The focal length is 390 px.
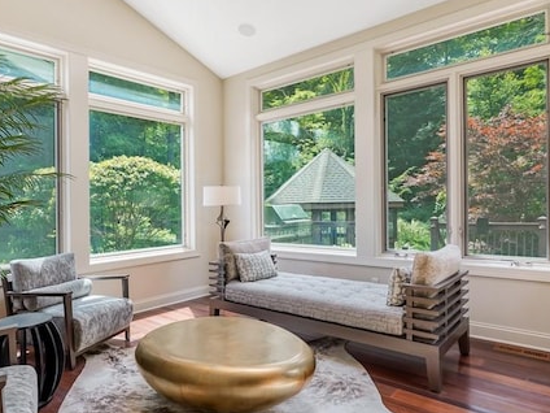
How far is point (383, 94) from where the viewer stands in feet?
14.2

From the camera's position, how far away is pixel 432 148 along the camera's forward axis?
4.08 metres

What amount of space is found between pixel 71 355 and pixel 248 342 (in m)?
1.46

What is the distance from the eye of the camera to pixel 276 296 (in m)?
3.51

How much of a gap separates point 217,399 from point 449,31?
3.80 metres

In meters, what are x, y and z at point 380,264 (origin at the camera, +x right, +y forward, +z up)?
(1.08, 4.24, -0.60)

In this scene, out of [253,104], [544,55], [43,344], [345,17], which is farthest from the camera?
[253,104]

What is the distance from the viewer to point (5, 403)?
1568 mm

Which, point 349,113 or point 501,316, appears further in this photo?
point 349,113

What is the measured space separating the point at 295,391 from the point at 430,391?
111 centimetres

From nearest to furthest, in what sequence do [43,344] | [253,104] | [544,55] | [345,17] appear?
[43,344] < [544,55] < [345,17] < [253,104]

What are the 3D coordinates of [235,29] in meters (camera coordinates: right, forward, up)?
(-0.48, 4.50, 2.06)

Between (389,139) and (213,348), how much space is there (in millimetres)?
3052

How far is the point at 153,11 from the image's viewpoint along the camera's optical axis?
4.34m

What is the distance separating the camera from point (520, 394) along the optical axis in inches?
108

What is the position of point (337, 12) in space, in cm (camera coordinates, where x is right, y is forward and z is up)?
(63, 410, 199)

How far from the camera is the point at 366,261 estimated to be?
4333 millimetres

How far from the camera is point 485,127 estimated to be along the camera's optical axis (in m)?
3.83

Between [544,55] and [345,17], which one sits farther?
[345,17]

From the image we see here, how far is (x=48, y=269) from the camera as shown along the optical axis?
316 cm

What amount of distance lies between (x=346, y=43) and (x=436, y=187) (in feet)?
6.03

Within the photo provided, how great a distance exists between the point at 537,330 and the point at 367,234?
160cm

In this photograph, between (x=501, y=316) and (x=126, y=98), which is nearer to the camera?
(x=501, y=316)
